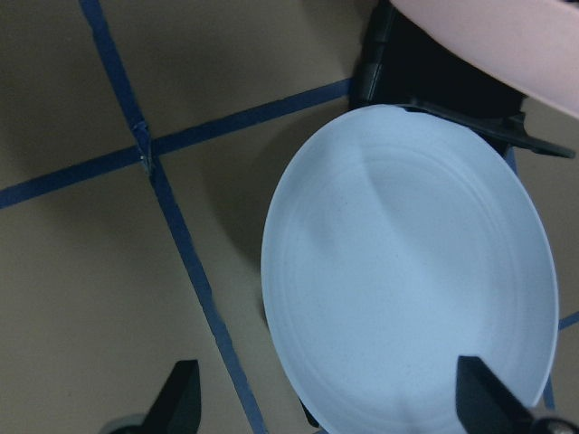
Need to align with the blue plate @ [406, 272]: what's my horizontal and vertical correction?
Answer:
Right by 6.0 cm and up by 1.0 cm
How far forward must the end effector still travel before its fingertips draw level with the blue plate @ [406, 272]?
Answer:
11.2 cm
